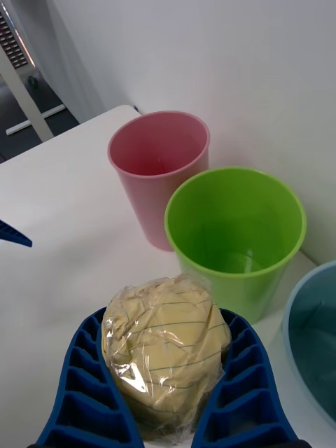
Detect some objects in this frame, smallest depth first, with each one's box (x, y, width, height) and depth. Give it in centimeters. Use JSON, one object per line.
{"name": "teal plastic bin", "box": [283, 261, 53, 169], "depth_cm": 41.4}
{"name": "green plastic bin", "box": [165, 167, 141, 156], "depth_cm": 47.3}
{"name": "pink plastic bin", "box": [108, 111, 101, 140], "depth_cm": 55.2}

